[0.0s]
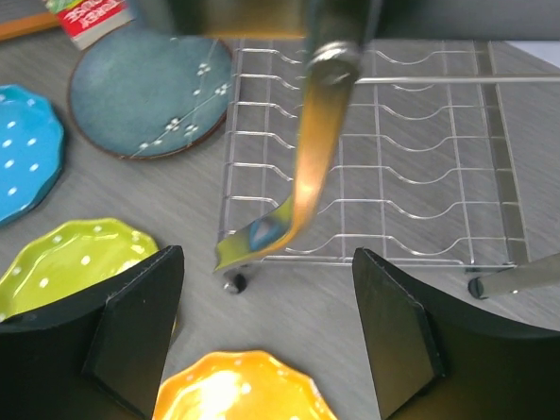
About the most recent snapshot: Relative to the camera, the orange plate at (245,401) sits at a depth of 13.9 inches.
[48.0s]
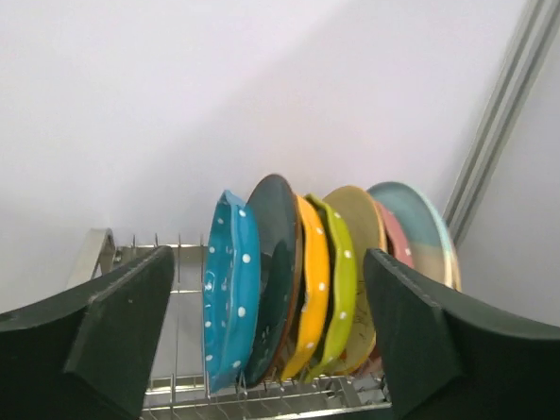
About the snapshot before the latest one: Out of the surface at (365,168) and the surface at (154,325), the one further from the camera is the surface at (365,168).
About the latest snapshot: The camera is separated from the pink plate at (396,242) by 13.1 inches.
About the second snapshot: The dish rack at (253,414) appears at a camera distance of 12.8 inches.
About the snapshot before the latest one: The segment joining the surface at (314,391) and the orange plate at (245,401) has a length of 2.7 inches.
